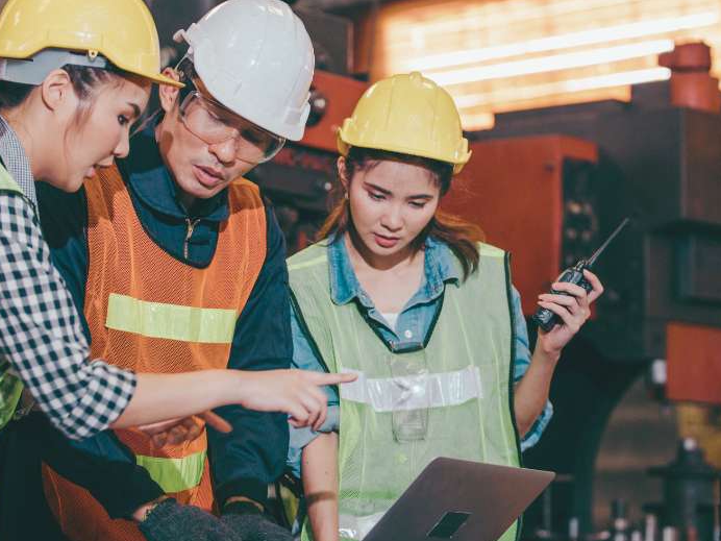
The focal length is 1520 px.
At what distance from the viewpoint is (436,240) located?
111 inches

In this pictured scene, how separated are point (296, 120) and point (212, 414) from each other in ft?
2.13

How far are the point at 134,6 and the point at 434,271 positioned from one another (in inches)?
33.8

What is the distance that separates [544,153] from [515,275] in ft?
1.18

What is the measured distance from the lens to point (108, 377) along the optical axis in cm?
188

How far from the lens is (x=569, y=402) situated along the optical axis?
187 inches

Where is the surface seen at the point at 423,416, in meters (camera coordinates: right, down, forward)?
(0.11, 0.25, 2.67)

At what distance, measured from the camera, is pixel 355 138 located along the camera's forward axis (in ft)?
9.08

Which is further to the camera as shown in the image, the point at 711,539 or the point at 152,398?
the point at 711,539

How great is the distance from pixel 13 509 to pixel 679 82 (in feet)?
9.15

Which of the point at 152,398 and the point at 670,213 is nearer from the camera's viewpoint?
the point at 152,398

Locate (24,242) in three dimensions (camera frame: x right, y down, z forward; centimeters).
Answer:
(-40, -3, 185)

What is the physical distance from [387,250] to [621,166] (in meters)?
1.94

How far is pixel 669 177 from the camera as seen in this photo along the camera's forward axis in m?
4.39

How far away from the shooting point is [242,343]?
2.57 metres

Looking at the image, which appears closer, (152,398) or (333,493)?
(152,398)

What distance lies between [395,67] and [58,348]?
537cm

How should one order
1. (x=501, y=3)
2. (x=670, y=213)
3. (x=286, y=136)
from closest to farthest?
(x=286, y=136) < (x=670, y=213) < (x=501, y=3)

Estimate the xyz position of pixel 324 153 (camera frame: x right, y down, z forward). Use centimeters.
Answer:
(-9, -30, 395)

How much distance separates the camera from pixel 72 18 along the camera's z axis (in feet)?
6.80

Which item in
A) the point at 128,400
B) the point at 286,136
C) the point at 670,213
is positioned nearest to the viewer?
the point at 128,400

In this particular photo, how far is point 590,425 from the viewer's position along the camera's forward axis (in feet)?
15.6

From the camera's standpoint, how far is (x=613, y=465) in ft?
19.5
